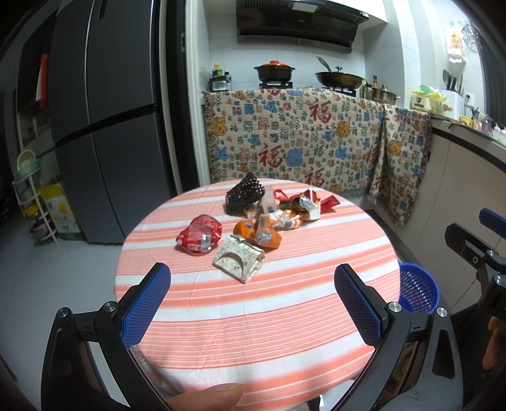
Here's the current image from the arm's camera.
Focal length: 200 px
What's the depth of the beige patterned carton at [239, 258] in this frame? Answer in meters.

0.361 m

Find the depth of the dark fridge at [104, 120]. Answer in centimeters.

68.9 cm

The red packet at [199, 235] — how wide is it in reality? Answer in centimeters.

10.0 cm

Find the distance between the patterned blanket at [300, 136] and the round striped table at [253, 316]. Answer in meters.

0.845 m

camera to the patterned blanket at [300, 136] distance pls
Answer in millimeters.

893 mm

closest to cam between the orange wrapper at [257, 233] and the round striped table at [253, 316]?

the round striped table

